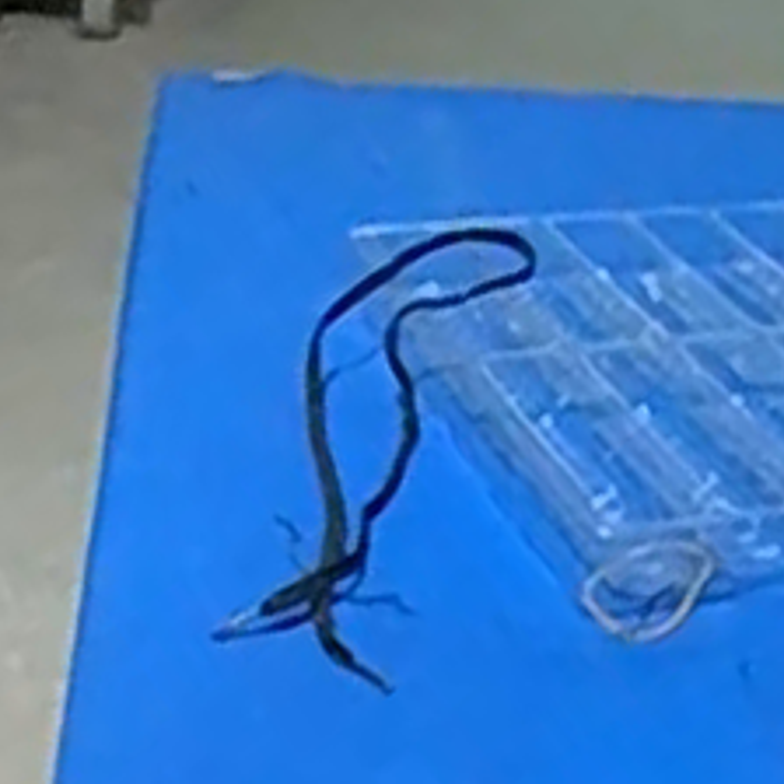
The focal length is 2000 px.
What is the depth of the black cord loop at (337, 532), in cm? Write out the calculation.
Endpoints: (493, 226), (339, 668)
Actual size ≈ 21.7 cm
Size in the image = sqrt((493 - 339)^2 + (668 - 226)^2) = 468 px
Depth = focal length * actual size / size in the image = 2000 * 21.7 / 468 = 92.7 cm
